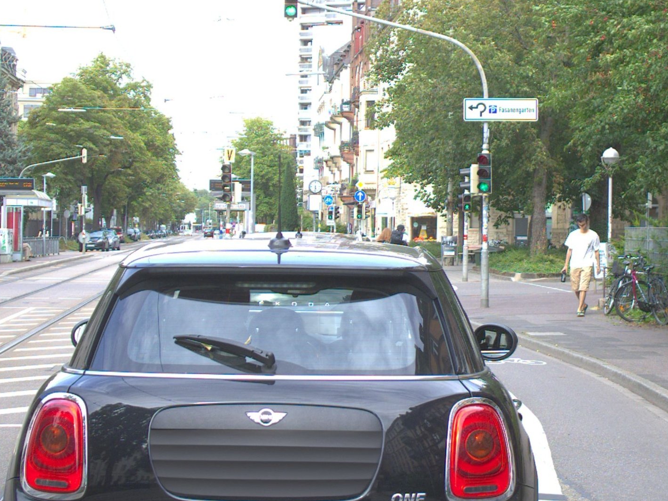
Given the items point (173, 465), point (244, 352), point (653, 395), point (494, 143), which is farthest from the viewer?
point (494, 143)

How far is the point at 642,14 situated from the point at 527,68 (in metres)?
32.1

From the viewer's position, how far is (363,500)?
4.60 m

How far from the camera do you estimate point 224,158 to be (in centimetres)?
4602

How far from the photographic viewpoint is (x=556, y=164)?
5422 cm

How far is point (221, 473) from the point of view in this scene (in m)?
4.71

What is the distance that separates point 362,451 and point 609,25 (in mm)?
15517

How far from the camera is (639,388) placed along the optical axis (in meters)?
15.8

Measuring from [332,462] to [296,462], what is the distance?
11cm

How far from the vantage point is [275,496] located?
4.64 metres

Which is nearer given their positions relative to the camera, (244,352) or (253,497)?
(253,497)

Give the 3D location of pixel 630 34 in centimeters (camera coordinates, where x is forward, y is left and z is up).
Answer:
(1931, -357, 257)

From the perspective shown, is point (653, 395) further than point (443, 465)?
Yes

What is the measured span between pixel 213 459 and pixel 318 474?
0.31 metres

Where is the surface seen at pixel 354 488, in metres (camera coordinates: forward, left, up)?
(4.57, -0.06, -0.67)

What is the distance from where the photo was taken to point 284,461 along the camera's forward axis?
15.4ft

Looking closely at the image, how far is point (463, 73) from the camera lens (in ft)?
175

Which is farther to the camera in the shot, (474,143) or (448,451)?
(474,143)

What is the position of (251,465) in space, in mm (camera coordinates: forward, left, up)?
(4649, 239, -617)

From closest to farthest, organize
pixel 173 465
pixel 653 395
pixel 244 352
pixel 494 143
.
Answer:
pixel 173 465 → pixel 244 352 → pixel 653 395 → pixel 494 143

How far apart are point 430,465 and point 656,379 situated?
11437 millimetres

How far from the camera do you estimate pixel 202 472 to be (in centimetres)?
464

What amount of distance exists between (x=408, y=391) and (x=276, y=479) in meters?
0.48
